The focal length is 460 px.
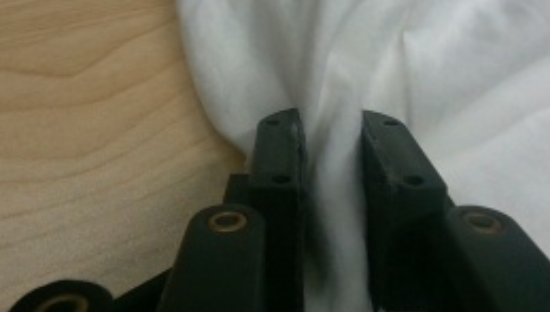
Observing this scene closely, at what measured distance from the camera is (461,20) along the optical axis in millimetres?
132

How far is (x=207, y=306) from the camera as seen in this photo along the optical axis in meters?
0.056

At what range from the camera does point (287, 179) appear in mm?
78

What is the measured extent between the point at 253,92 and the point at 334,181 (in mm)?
31

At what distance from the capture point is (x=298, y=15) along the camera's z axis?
4.67 inches

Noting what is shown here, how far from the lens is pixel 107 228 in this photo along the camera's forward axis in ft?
0.349

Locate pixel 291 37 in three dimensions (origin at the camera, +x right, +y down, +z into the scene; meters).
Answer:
(0.004, -0.030, 0.115)

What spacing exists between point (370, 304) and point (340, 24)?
6.9 cm

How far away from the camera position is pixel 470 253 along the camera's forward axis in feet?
0.207

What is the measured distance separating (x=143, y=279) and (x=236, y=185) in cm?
3.6

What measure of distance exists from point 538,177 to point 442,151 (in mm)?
24

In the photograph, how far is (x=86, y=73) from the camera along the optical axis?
0.413 feet

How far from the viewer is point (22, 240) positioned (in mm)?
103

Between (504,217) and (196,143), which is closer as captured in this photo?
(504,217)

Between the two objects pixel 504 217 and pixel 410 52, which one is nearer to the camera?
pixel 504 217

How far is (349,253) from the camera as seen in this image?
89mm

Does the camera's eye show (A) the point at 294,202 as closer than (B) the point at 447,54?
Yes

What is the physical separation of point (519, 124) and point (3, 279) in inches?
4.98

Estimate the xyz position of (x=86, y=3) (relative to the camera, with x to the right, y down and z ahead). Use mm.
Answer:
(-57, -46, 138)

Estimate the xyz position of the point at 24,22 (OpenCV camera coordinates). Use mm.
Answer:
(-72, -39, 132)
